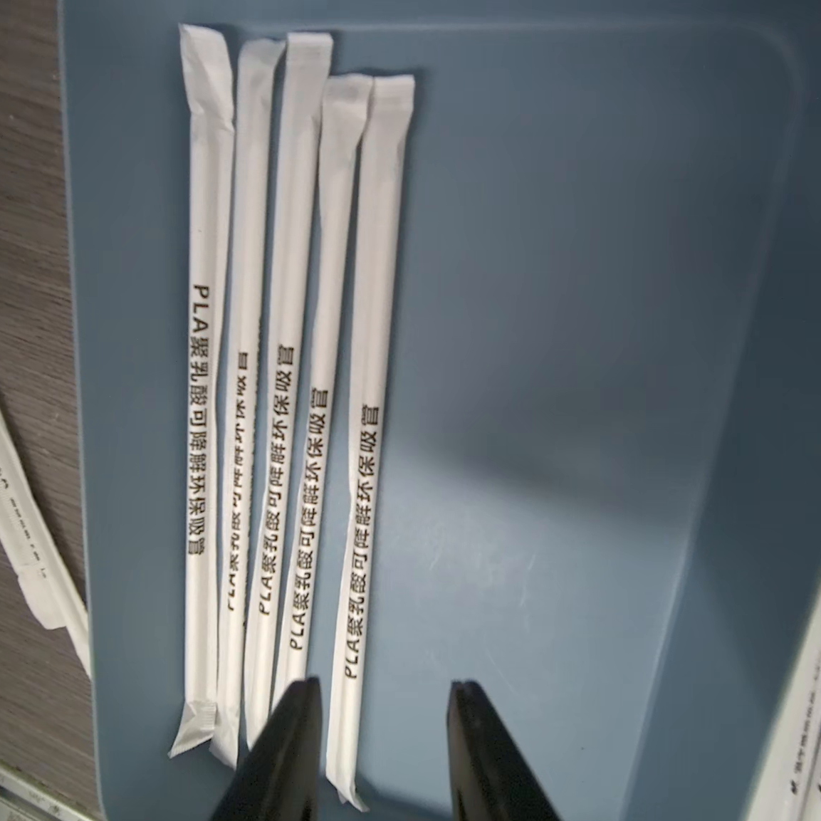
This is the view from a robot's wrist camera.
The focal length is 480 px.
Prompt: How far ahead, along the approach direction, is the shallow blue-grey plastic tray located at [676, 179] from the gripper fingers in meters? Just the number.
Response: 0.072

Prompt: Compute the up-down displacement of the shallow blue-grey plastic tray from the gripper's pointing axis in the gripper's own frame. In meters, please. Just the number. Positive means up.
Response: 0.087

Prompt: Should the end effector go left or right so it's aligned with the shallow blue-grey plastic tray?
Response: right

